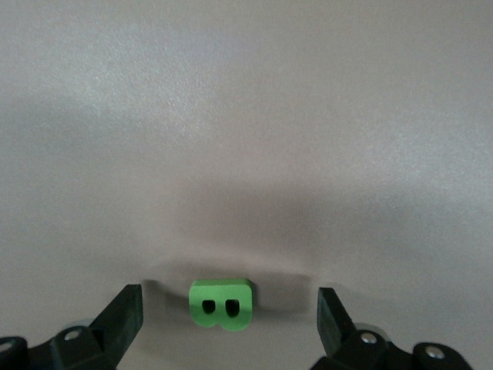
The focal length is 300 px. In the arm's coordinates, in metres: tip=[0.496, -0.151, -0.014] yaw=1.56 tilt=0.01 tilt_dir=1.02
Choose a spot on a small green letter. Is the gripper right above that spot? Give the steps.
Small green letter: pixel (223, 302)
Going straight down, the gripper lands at: (230, 301)
Gap right in the picture ≈ -0.002 m
Gap up in the picture ≈ 0.008 m
Picture right, in the arm's axes = (cos(yaw), sin(yaw)) = (cos(1.56), sin(1.56)) = (0.011, 1.000)
Picture up, in the arm's axes = (-sin(yaw), cos(yaw)) = (-1.000, 0.011)
Move = gap right × picture right + gap up × picture up = -0.002 × (0.011, 1.000) + 0.008 × (-1.000, 0.011) = (-0.008, -0.002) m
New position = tip + move = (0.496, -0.151) + (-0.008, -0.002) = (0.488, -0.153) m
Length of the move = √((-0.008)² + (-0.002)²) = 0.008 m
Lined up (within 0.02 m)? 0.008 < 0.02, so yes
